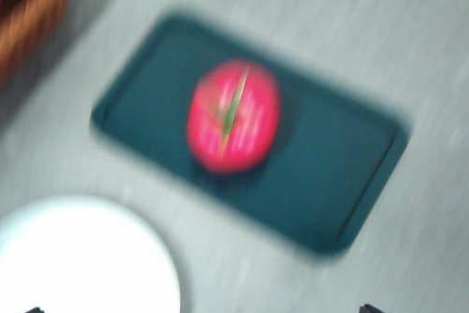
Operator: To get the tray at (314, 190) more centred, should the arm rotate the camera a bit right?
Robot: yes
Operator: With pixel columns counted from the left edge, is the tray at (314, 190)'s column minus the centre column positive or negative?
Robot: positive
